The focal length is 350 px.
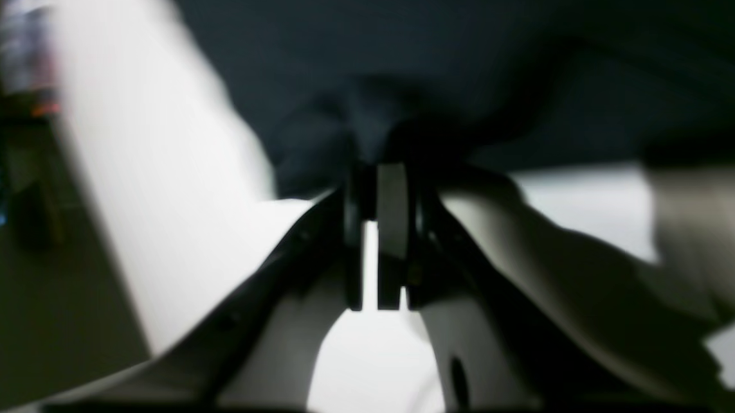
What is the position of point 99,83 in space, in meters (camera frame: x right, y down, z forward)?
(-0.335, -0.155, 0.455)

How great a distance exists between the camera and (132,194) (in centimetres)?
45.3

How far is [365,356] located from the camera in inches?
7.13

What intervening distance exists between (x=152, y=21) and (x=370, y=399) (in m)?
0.330

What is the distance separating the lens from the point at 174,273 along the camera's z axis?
395mm

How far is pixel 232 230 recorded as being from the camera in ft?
0.879

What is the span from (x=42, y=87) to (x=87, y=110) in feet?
0.609

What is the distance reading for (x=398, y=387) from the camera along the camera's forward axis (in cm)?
16.7

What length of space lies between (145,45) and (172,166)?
0.353 ft

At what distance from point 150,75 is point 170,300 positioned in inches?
10.10

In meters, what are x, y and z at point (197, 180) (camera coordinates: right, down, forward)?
(-0.142, -0.022, 0.300)

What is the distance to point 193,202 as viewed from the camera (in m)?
0.315

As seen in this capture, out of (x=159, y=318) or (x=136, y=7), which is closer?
(x=136, y=7)

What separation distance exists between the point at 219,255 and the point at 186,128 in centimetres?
10.7

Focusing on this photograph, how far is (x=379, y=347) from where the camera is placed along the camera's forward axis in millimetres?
172

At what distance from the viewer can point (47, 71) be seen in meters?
0.605

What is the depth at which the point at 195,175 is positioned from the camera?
0.982 ft

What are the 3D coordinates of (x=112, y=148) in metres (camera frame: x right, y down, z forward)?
(-0.334, -0.076, 0.475)

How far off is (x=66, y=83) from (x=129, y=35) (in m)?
0.356
